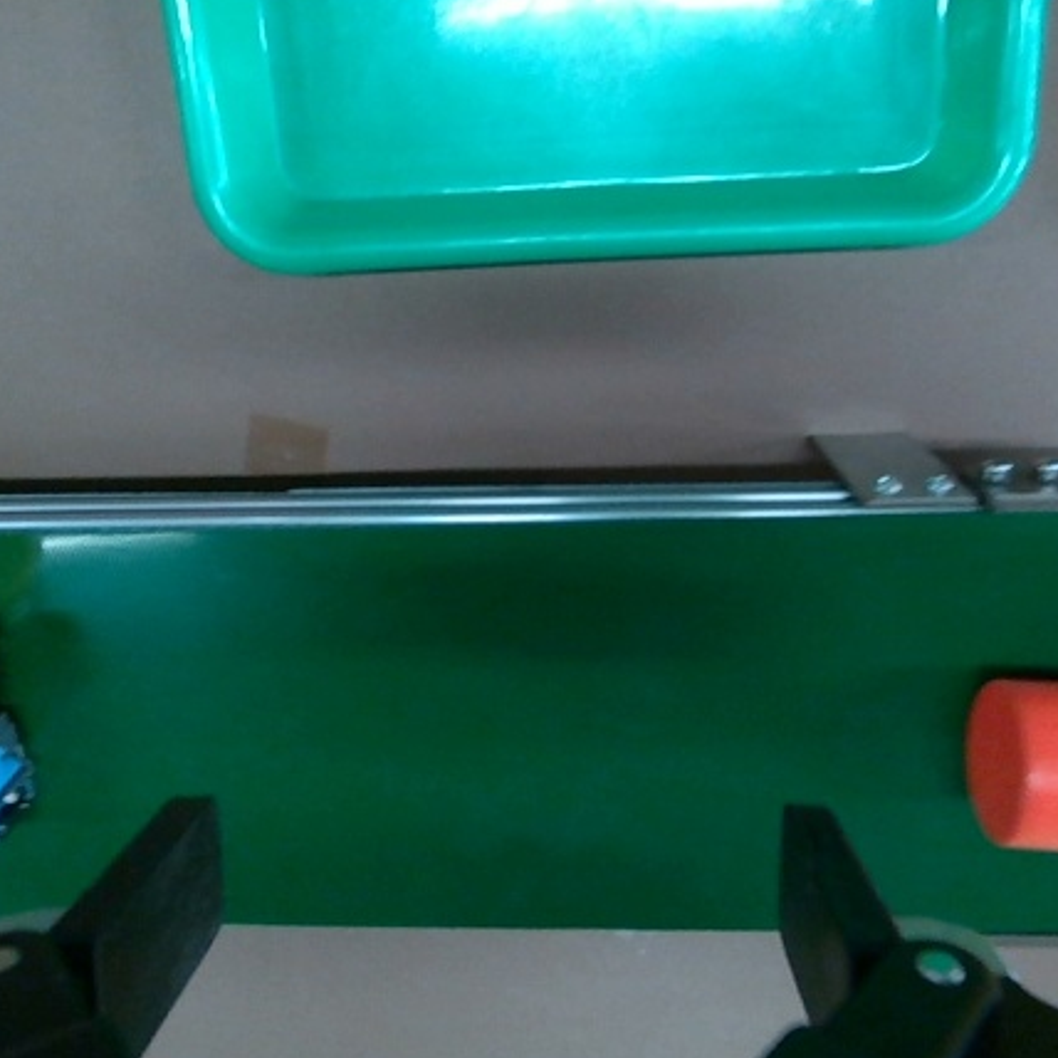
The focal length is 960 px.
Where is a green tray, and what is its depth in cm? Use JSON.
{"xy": [448, 75], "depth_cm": 30.3}
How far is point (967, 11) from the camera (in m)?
0.281
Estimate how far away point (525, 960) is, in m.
0.422
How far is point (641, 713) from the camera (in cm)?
29.5
